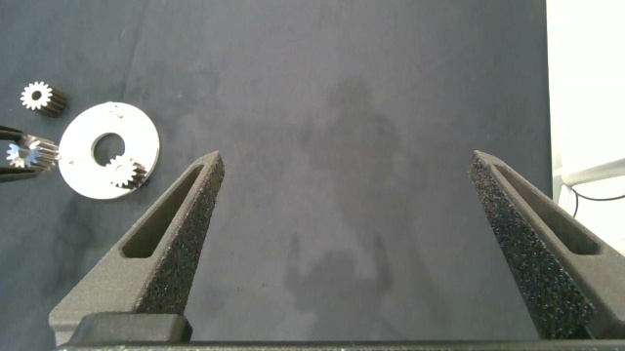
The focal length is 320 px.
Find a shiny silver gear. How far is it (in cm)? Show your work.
Pixel: (33, 154)
Endpoints: (31, 167), (35, 137)
Span in pixels = sqrt((35 - 31)^2 + (167 - 137)^2) = 30 px
Physical span: about 3.5 cm
Distance = focal length * physical span / span in pixels = 320 * 3.5 / 30 = 37.3 cm
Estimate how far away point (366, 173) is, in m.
0.43
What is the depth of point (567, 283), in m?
0.07
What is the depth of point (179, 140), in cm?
44.3
